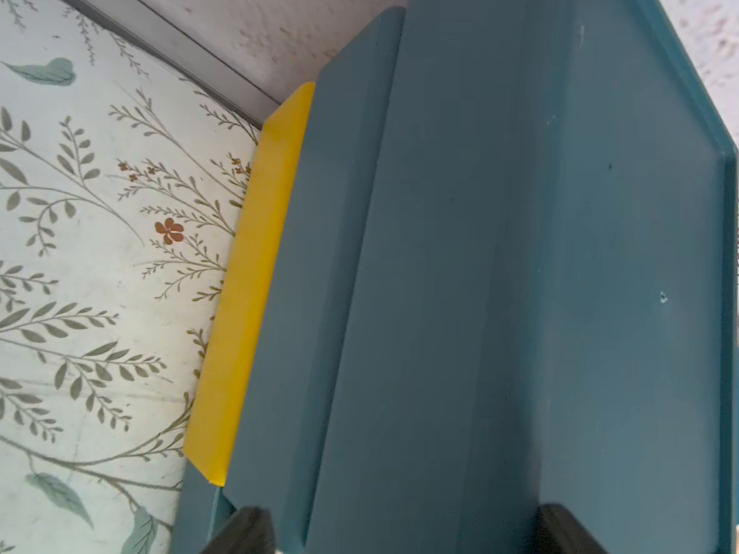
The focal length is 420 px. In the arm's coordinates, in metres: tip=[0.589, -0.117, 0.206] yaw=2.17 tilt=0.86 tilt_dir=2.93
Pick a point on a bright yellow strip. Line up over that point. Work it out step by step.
Bright yellow strip: at (209, 446)
Going straight down, the gripper lands at: (408, 525)
Error right in the image ≈ -0.004 m
Error up in the image ≈ -0.012 m (as if seen from straight overhead; perspective puts the point's pixel above the landing spot)
Image right, in the arm's axes = (cos(yaw), sin(yaw)) = (cos(2.17), sin(2.17)) = (-0.564, 0.826)
Image up, in the arm's axes = (-sin(yaw), cos(yaw)) = (-0.826, -0.564)
Move = error right × image right + error up × image up = -0.004 × (-0.564, 0.826) + (-0.012) × (-0.826, -0.564) = (0.012, 0.003) m
Goal = tip + move = (0.589, -0.117) + (0.012, 0.003) = (0.601, -0.114) m
Distance to move = √(0.012² + 0.003²) = 0.012 m
Lined up before the move (within 0.02 m)? 0.012 < 0.02, so yes
